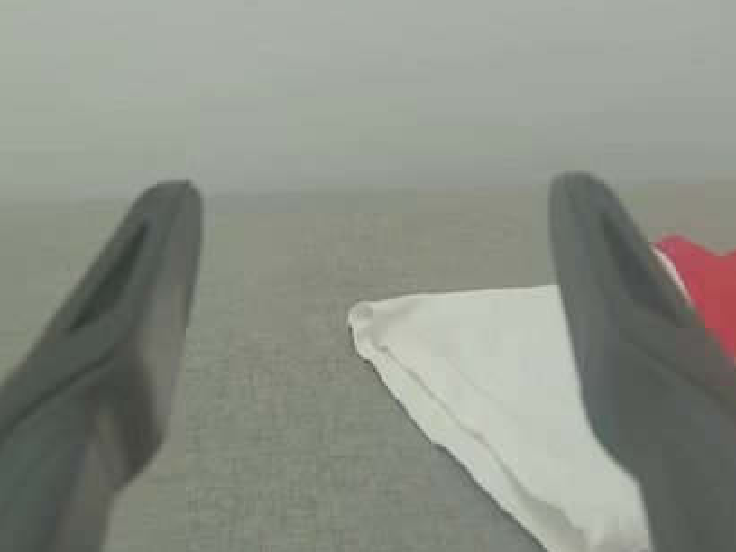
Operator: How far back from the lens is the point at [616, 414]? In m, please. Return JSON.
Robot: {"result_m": 0.082}
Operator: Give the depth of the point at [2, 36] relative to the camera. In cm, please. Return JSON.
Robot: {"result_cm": 57.2}
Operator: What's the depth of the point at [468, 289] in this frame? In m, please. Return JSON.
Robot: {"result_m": 0.369}
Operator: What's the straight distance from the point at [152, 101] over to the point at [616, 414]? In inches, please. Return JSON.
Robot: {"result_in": 22.4}
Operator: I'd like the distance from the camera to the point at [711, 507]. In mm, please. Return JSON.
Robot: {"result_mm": 67}
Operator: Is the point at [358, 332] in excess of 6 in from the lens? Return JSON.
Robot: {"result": true}
